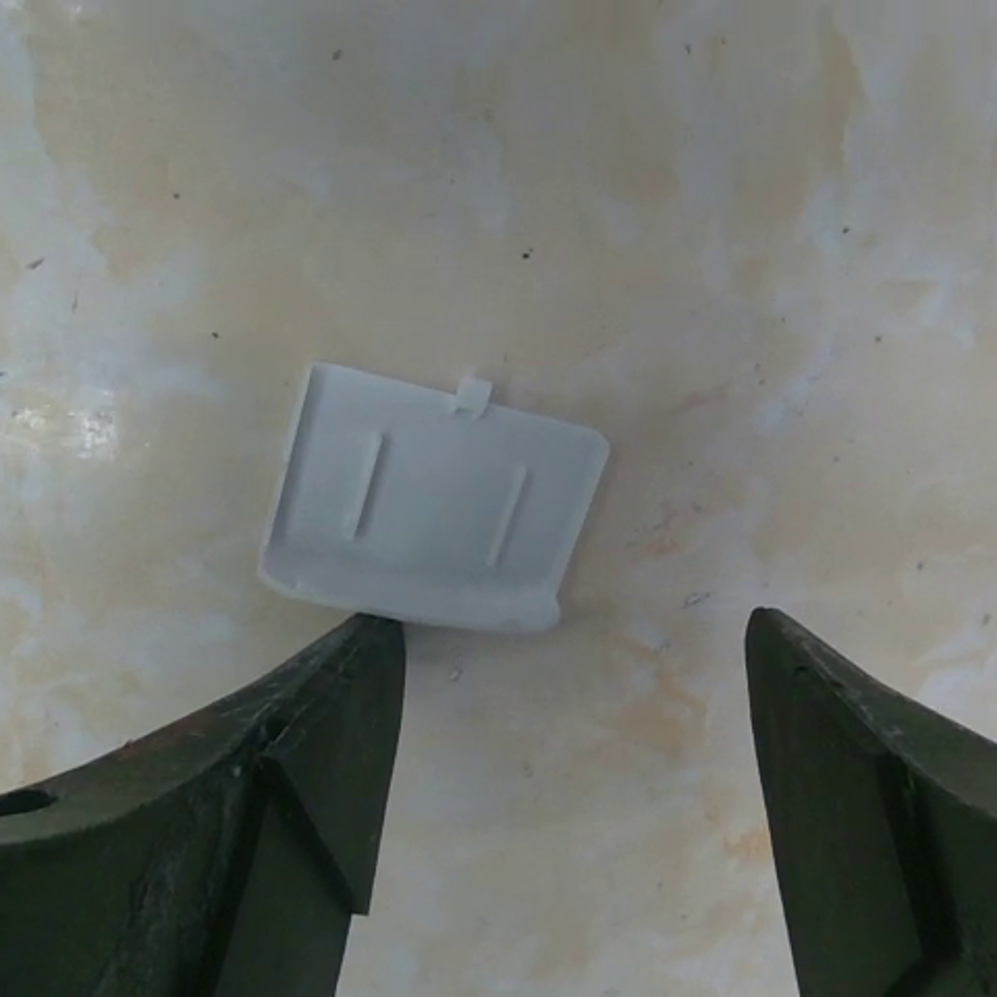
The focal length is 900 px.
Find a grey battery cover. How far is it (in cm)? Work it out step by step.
Position in the image: (433, 499)
Opposite edges: (287, 462), (577, 538)
Apparent span = √((577 − 287)² + (538 − 462)²) = 300 px
Physical span ≈ 4.9 cm
Distance from the camera = focal length × physical span / apparent span = 900 × 4.9 / 300 = 14.7 cm
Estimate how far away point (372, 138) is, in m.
0.119
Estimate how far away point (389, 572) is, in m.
0.147
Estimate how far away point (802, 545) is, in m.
0.171
